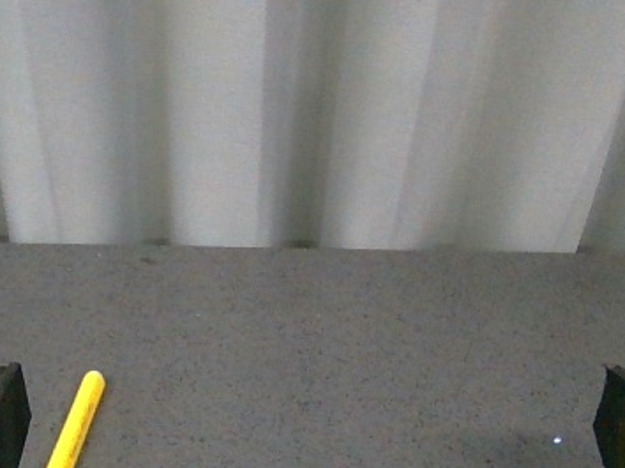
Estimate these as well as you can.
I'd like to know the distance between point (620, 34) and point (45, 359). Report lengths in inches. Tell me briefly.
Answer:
About 19.8 inches, straight-line.
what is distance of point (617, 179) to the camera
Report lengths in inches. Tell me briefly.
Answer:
About 27.5 inches from the camera.
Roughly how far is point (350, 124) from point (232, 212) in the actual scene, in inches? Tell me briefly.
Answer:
approx 5.1 inches
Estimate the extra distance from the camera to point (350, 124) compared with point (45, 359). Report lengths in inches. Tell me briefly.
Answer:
Close to 4.8 inches.
